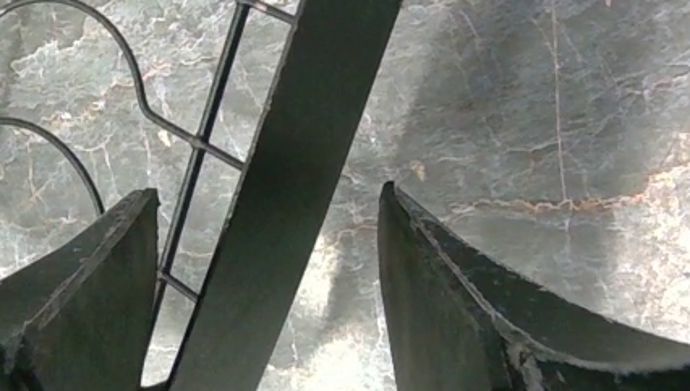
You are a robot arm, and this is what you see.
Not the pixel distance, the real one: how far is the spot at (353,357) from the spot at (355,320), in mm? 10
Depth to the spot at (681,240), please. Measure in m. 0.158
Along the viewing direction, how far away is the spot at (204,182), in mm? 193
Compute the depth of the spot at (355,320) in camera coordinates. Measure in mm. 185
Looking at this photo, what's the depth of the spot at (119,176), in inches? 7.9
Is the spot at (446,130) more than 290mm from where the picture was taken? No
